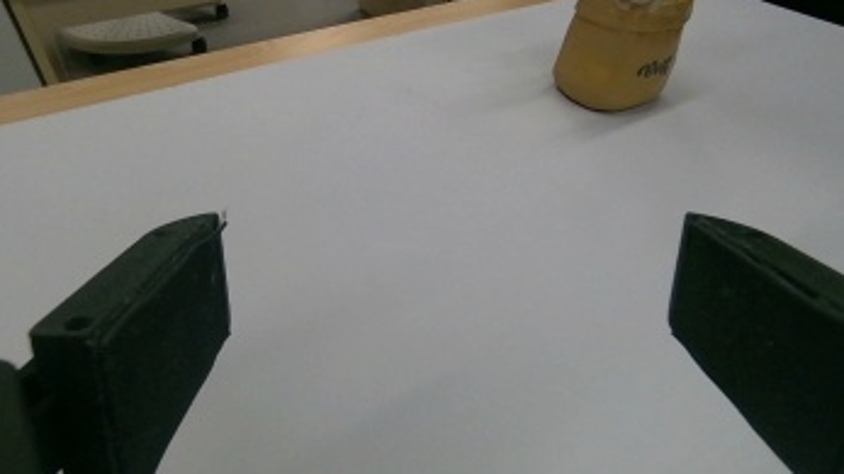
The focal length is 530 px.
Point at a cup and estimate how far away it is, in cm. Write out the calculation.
Position in the image: (619, 54)
Edge pixels: (572, 21), (675, 58)
Span in the image = sqrt((675 - 572)**2 + (58 - 21)**2) = 109 px
True span ~ 7.6 cm
Distance from the camera = focal length * true span / span in the image = 530 * 7.6 / 109 = 37.0 cm
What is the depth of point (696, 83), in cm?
42.0
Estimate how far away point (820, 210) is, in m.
0.30
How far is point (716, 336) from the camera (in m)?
0.09
